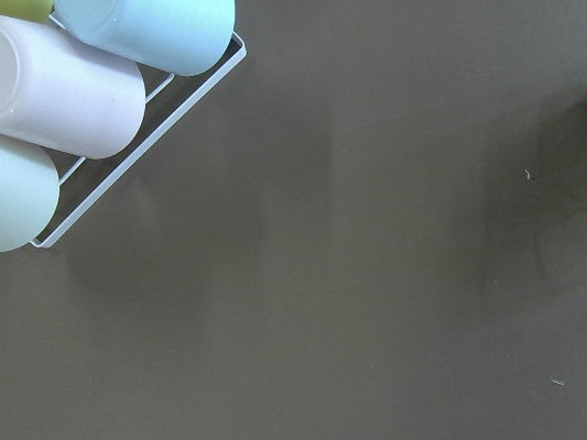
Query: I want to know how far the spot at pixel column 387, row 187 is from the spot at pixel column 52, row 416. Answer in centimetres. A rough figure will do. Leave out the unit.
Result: 32
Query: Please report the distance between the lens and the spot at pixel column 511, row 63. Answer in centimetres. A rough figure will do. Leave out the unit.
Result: 42
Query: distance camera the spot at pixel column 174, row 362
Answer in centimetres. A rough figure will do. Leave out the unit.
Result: 39
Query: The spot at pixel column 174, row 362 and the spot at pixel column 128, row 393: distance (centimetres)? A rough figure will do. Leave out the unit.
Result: 4
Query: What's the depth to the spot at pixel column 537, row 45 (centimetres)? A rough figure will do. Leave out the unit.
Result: 42
